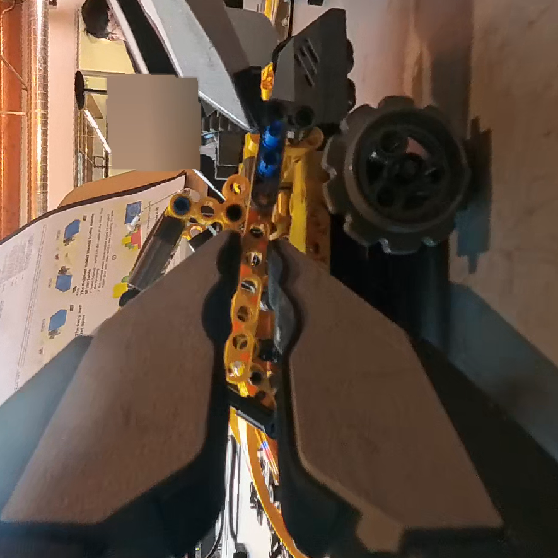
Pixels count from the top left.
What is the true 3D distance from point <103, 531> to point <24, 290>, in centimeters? 70 centimeters.
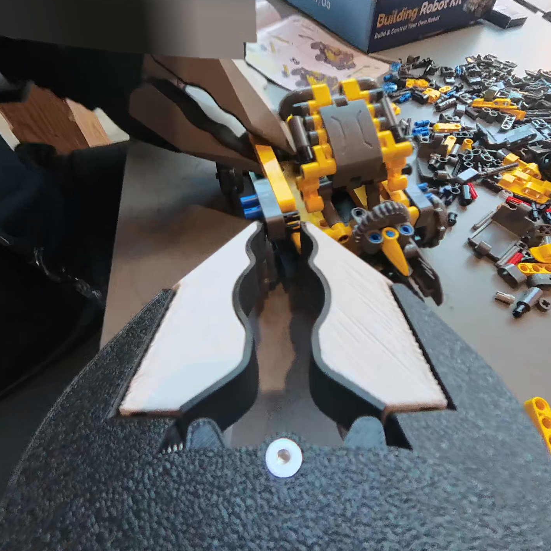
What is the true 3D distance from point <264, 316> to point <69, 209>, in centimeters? 25 centimeters.
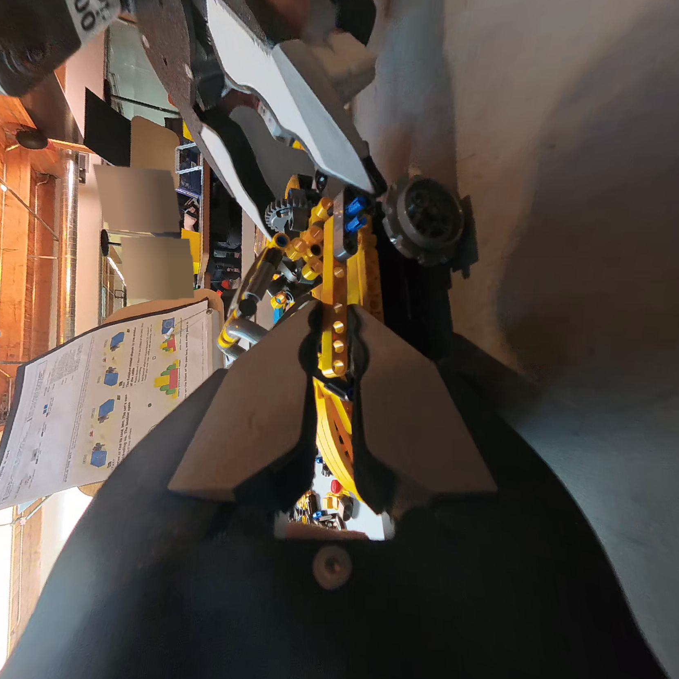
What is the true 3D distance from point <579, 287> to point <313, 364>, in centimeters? 9 centimeters.
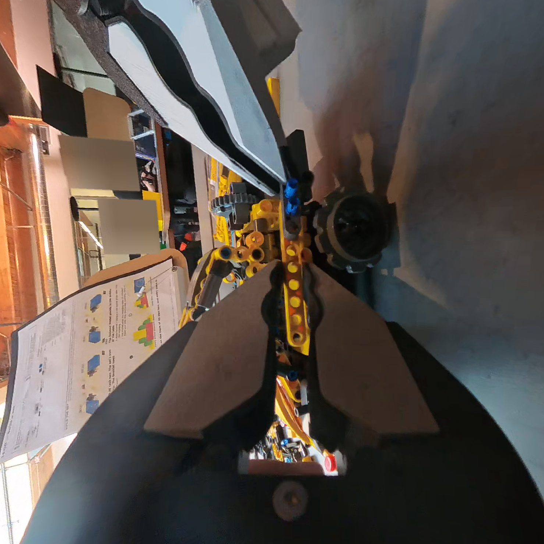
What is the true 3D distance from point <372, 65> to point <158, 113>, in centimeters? 11 centimeters.
